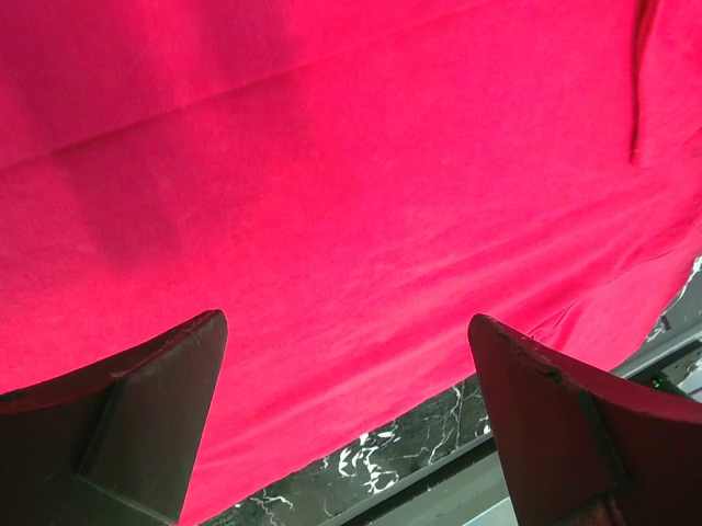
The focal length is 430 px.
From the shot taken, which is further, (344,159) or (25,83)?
(344,159)

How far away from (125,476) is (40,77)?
113 mm

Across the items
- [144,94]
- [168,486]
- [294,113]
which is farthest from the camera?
[294,113]

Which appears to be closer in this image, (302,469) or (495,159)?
(495,159)

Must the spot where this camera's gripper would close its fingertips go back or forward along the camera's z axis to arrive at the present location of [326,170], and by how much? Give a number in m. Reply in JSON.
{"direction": "forward", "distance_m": 0.029}

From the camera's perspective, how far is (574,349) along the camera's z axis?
1.218 feet

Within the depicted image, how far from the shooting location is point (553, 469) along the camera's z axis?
0.09 meters

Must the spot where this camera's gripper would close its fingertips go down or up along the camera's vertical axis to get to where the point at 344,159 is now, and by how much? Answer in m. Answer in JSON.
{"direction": "up", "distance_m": 0.064}

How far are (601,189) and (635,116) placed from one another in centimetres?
4.5

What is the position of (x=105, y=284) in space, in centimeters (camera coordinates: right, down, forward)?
(-9.4, 0.7, 16.2)

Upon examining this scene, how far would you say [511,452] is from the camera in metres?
0.11

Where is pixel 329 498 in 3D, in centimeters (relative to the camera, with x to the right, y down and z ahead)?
(-1.8, 17.7, 32.5)

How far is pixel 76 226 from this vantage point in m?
0.15

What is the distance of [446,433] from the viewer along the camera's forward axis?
1.161 feet

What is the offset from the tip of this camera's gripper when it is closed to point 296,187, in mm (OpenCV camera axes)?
(-21, -52, 27)

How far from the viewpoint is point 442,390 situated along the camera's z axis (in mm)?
308

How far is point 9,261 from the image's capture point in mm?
144

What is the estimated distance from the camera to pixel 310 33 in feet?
0.48

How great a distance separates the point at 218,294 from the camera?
0.19m

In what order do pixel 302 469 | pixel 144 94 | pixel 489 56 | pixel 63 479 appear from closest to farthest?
pixel 63 479
pixel 144 94
pixel 489 56
pixel 302 469

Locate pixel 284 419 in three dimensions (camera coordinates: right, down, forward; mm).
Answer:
(-40, 89, 249)

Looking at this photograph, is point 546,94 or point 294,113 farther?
point 546,94

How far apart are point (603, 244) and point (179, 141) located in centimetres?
28.6

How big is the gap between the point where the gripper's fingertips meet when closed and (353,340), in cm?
9.3

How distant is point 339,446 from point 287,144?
21.0 centimetres

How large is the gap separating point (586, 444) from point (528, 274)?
0.712 feet

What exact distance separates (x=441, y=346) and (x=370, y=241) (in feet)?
0.35
